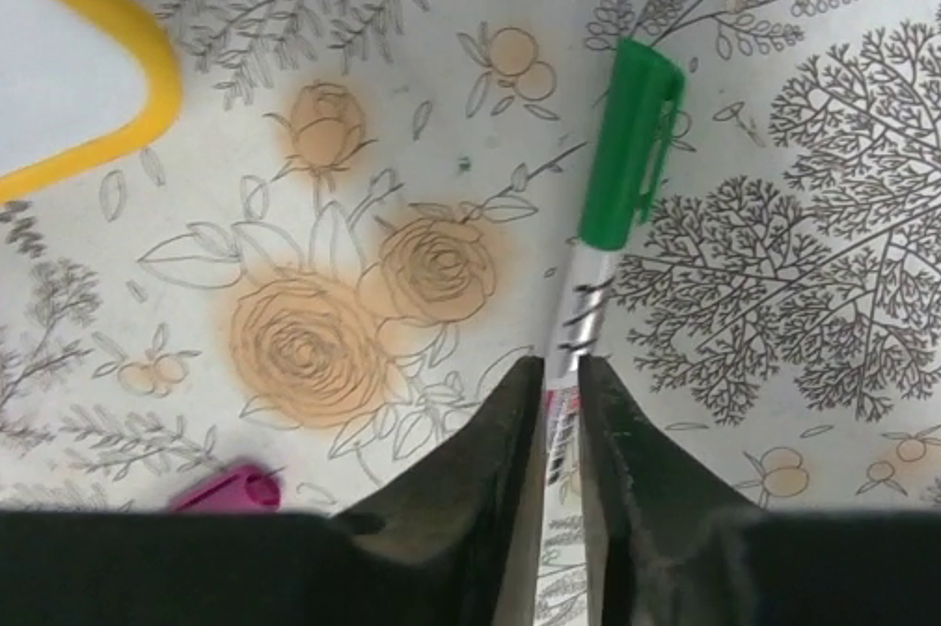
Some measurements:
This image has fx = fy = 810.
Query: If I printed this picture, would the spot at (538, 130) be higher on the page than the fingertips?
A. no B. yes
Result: B
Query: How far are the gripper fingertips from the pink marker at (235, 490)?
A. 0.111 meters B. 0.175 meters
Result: A
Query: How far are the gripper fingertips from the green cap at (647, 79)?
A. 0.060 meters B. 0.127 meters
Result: A
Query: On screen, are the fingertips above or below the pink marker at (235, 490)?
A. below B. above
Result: B
